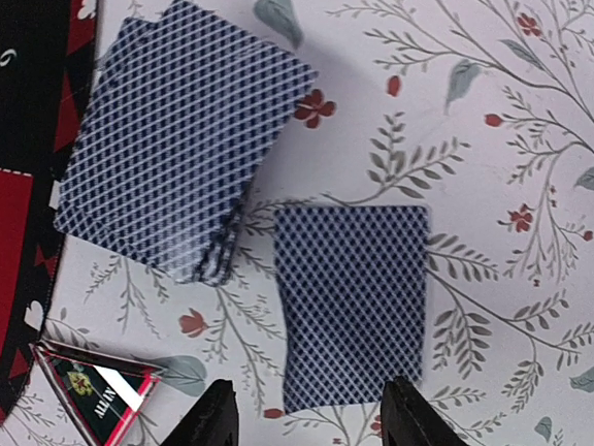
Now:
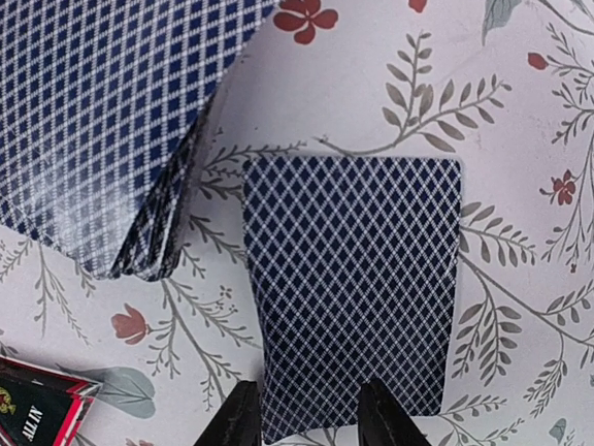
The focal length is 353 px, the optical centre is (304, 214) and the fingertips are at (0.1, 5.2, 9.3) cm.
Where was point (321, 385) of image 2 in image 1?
[327, 370]
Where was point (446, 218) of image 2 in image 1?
[417, 248]
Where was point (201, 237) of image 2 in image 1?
[245, 261]
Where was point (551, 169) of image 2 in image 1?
[507, 204]
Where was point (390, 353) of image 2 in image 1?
[379, 348]
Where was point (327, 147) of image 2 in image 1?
[330, 199]
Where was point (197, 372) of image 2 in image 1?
[239, 358]
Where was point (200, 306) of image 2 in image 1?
[244, 309]
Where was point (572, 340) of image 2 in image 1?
[544, 344]
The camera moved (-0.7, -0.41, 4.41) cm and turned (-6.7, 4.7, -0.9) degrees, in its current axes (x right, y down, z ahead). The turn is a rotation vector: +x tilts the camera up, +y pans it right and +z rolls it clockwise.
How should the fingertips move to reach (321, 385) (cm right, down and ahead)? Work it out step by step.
Same point in image 1: (327, 370)
Lens distortion: noticeable, but triangulation still works here
Corrected for the turn = (327, 370) rotated by (6.7, -4.7, 0.9) degrees = (296, 323)
Parallax in y = 323 - 385 = -62 px
Pixels from centre = 323 - 214 = 109 px
Depth = (focal length * move down - pixels from centre * move ahead) / parallax = (353 * (-0.41) - 109 * 4.41) / (-62) = (-144.73 - 480.69) / (-62) = -625.42 / (-62) = 10.1 cm
Right of the camera ≈ 0.5 cm
Down from the camera ≈ 5.3 cm
Offset = (right, down, depth) - fingertips = (0.5, 5.3, 10.1) - (0.1, 5.2, 9.3) = (0.4, 0.1, 0.8) cm
If I closed now, would that point be between the fingertips? maybe
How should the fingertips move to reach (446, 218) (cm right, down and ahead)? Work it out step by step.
Same point in image 1: (417, 248)
Lens distortion: small
Corrected for the turn = (417, 248) rotated by (6.7, -4.7, 0.9) degrees = (385, 208)
Parallax in x = 385 - 446 = -61 px
Pixels from centre = 385 - 304 = 81 px
Depth = (focal length * move right - pixels from centre * move ahead) / parallax = (353 * (-0.7) - 81 * 4.41) / (-61) = (-247.1 - 357.21) / (-61) = -604.31 / (-61) = 9.9 cm
Right of the camera ≈ 4.2 cm
Down from the camera ≈ 0.1 cm
Offset = (right, down, depth) - fingertips = (4.2, 0.1, 9.9) - (0.1, 5.2, 9.3) = (4.1, -5.1, 0.6) cm
If I closed now, would that point be between the fingertips? no
